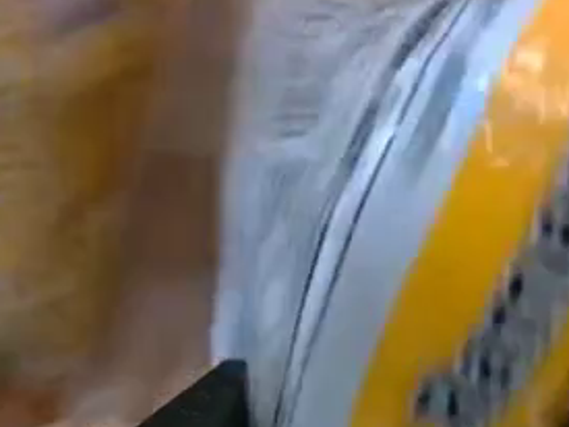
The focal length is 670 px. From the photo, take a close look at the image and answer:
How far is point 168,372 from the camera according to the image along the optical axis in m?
0.188

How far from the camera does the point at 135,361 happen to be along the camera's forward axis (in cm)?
18.8

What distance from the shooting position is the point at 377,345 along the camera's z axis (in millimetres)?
67

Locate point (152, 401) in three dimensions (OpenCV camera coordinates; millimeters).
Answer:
(-38, 54, 190)

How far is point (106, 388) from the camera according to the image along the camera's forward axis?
19.0 cm

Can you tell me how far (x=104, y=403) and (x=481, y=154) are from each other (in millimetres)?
158

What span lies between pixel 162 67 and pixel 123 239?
0.046 metres

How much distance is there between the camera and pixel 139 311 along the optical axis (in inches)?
7.27

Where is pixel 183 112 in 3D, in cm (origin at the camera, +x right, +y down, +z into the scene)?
(-2.6, -2.5, 17.5)

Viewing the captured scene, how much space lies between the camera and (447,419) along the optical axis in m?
0.066

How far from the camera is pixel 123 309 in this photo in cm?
18.5

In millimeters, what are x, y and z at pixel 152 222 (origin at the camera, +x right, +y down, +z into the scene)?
(-35, 3, 180)

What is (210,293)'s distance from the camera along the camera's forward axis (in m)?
0.182

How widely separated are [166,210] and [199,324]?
0.108 ft

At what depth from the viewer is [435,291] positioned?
2.54 inches
